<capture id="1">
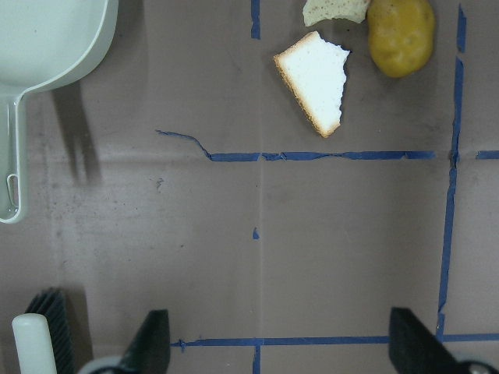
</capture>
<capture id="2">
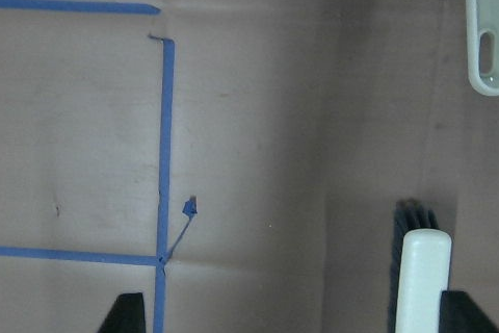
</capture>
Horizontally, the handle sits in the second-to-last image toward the left.
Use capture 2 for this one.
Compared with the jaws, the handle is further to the right in the image.
